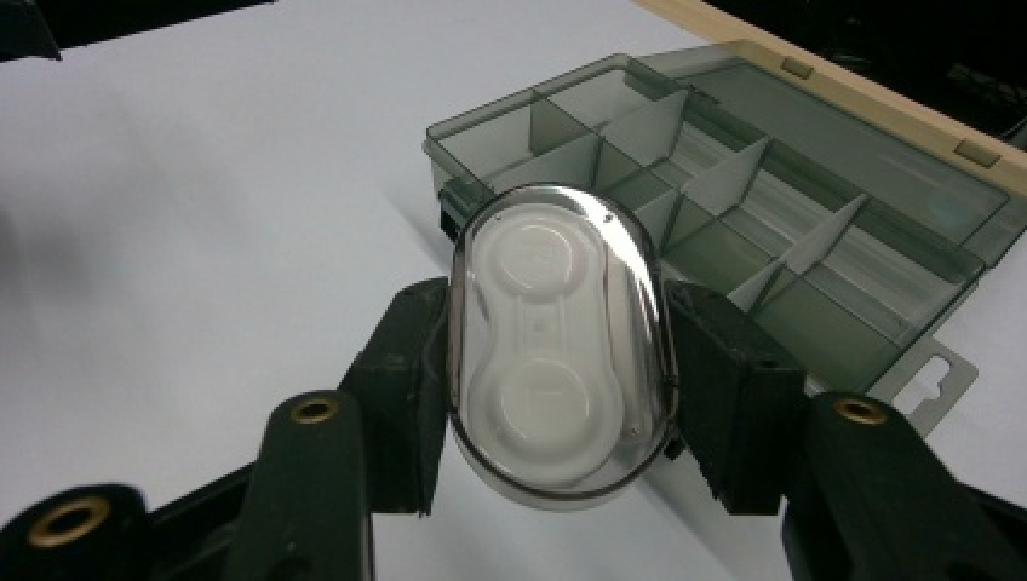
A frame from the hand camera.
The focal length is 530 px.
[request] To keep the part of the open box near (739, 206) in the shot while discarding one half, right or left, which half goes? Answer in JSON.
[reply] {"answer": "left"}
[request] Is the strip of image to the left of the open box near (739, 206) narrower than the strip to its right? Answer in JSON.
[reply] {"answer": "no"}
